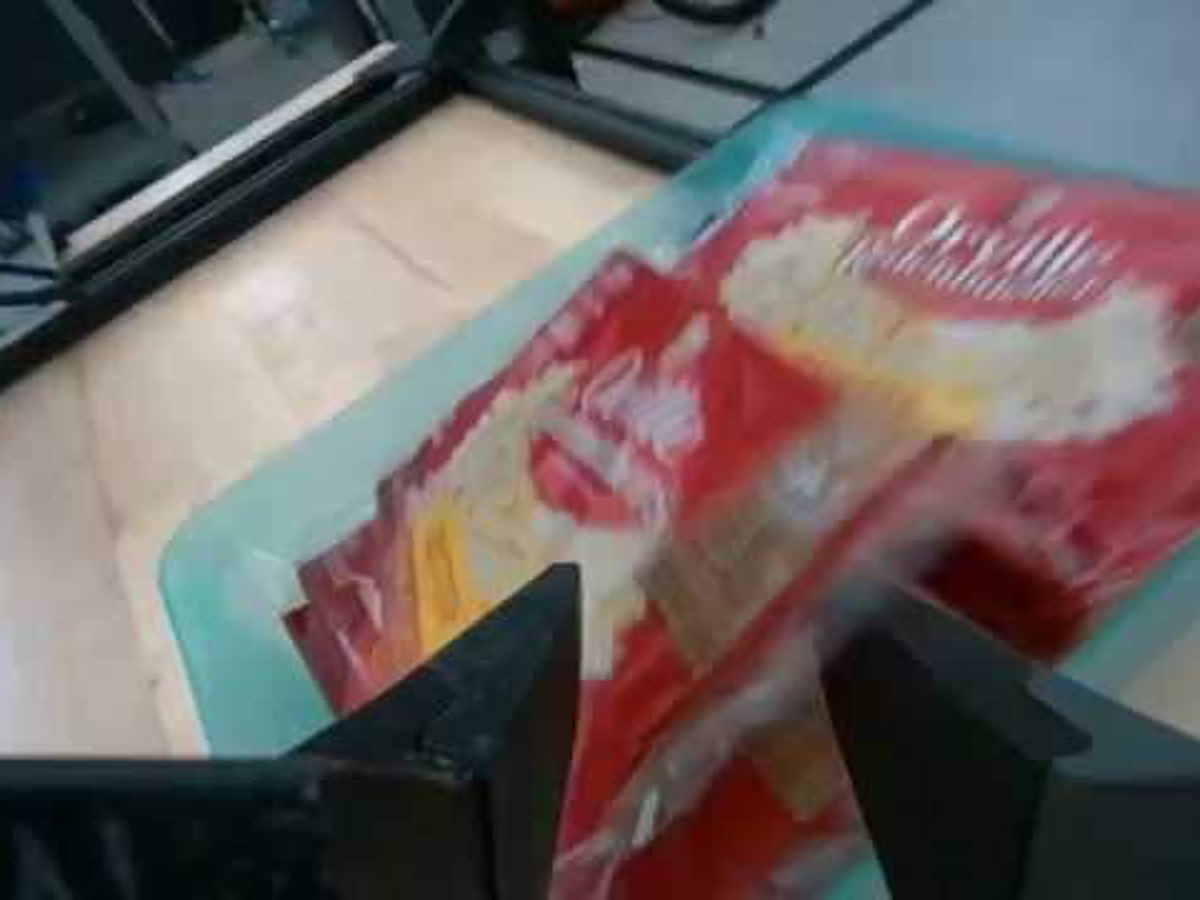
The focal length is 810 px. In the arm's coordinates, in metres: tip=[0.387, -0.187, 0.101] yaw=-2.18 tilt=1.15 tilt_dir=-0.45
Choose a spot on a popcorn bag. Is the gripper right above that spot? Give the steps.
Popcorn bag: at (1098, 326)
Spot straight below the gripper: (742, 681)
Offset right in the image ≈ 0.080 m
Offset up in the image ≈ 0.072 m
Image right, in the arm's axes = (cos(yaw), sin(yaw)) = (cos(-2.18), sin(-2.18)) = (-0.572, -0.820)
Image up, in the arm's axes = (-sin(yaw), cos(yaw)) = (0.820, -0.572)
Move = offset right · image right + offset up · image up = 0.080 · (-0.572, -0.820) + 0.072 · (0.820, -0.572) = (0.013, -0.107) m
New position = tip + move = (0.387, -0.187) + (0.013, -0.107) = (0.400, -0.294) m
Distance to move = √(0.013² + (-0.107)²) = 0.108 m
Lined up (within 0.02 m)? 0.108 ≥ 0.02, so no
